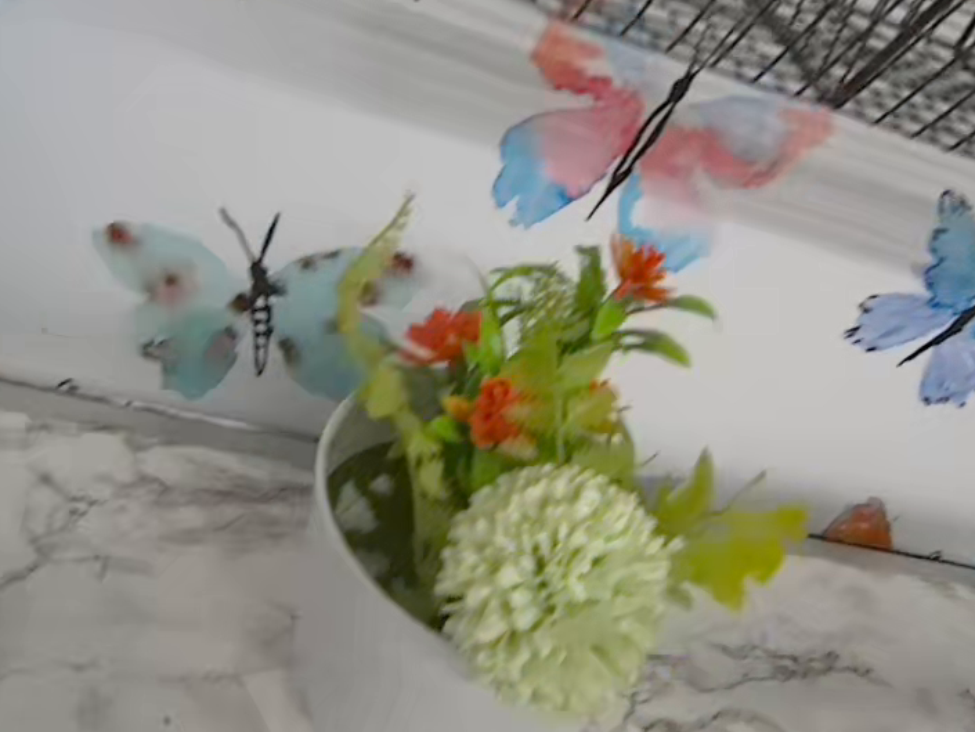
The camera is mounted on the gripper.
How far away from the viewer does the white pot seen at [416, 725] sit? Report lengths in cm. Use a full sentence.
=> Looking through the camera, the white pot seen at [416, 725] is about 31 cm away.
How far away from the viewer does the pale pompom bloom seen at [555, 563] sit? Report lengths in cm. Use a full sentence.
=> Looking through the camera, the pale pompom bloom seen at [555, 563] is about 25 cm away.
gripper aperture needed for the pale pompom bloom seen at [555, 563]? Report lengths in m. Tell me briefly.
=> The pale pompom bloom seen at [555, 563] measures 0.06 m across.
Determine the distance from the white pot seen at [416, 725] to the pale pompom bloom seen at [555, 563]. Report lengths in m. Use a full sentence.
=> The 3D distance between the white pot seen at [416, 725] and the pale pompom bloom seen at [555, 563] comes to 0.10 m.
